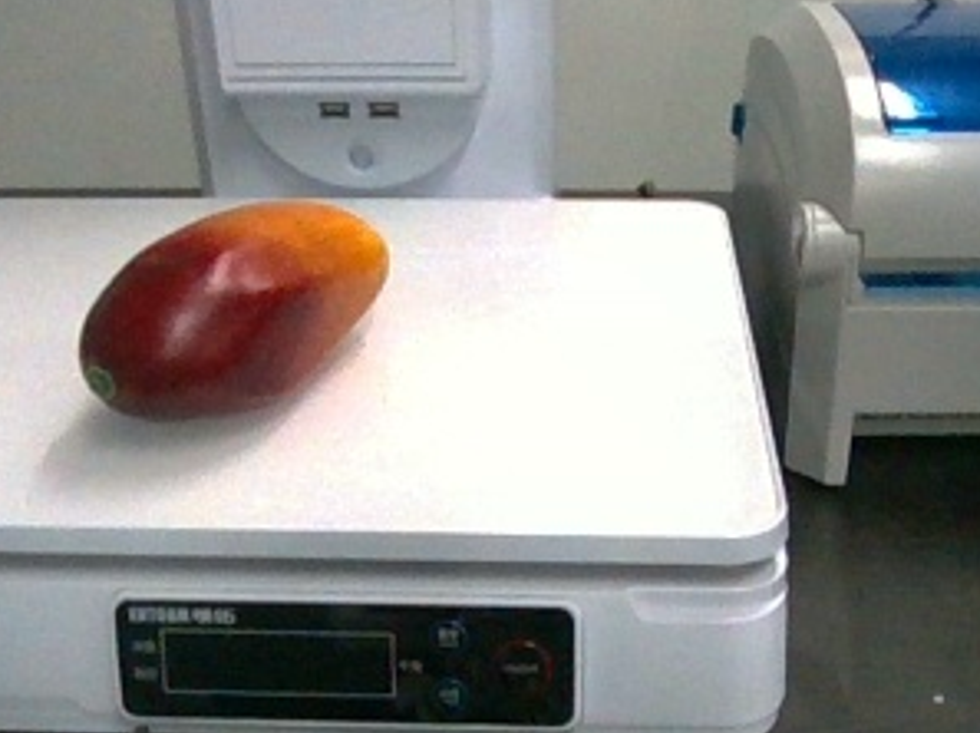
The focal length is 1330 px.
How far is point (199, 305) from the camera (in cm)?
39.6
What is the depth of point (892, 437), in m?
0.597
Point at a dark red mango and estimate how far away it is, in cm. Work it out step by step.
Location: (232, 305)
Edge pixels: (211, 217), (259, 406)
Size in the image = √((259 - 211)² + (406 - 217)²) = 195 px
Actual size ≈ 6.3 cm
Depth = focal length × actual size / size in the image = 1330 × 6.3 / 195 = 43.0 cm
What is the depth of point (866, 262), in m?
0.508
